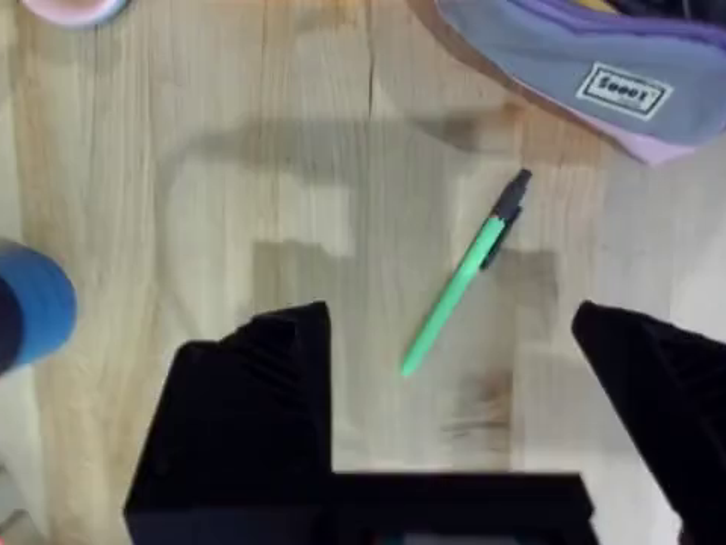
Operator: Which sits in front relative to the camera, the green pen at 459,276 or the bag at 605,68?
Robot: the bag
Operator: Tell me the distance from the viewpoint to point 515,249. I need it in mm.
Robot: 346mm
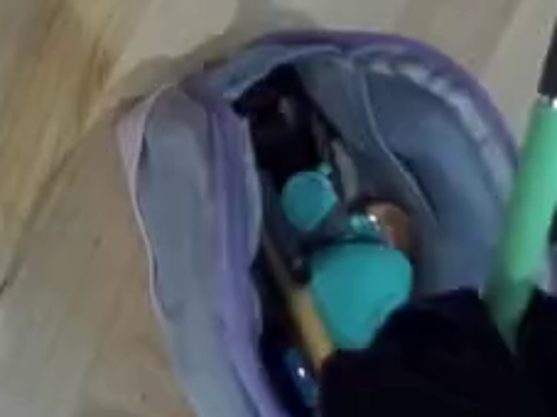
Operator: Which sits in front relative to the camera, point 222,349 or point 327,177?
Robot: point 222,349
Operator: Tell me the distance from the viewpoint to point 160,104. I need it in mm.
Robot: 269mm
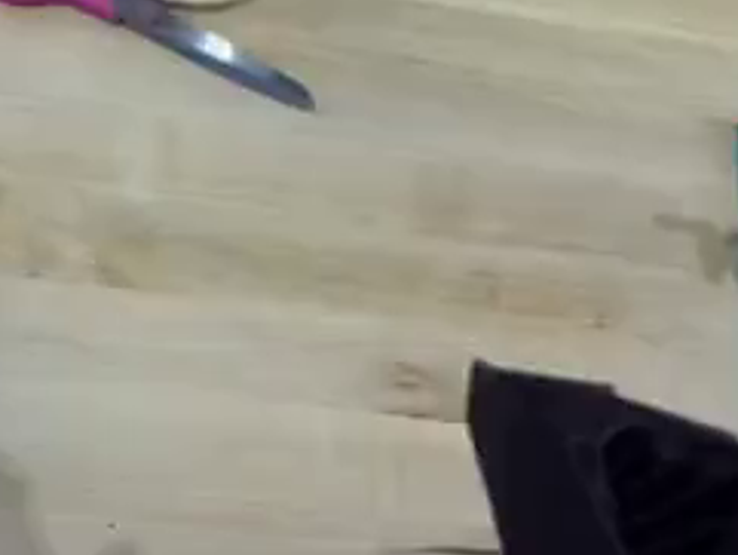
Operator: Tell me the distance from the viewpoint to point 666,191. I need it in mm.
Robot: 603mm
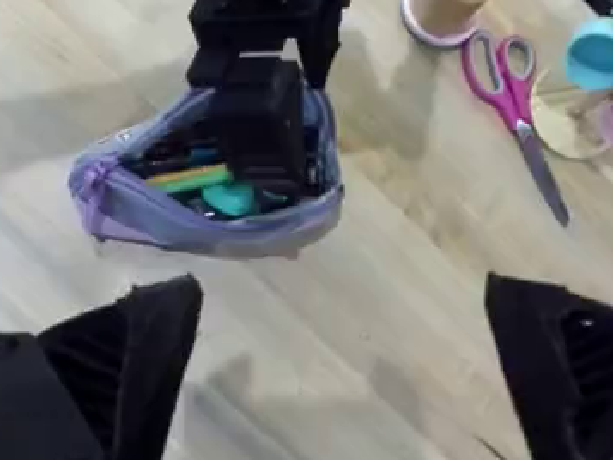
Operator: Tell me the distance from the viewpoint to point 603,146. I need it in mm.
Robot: 622mm
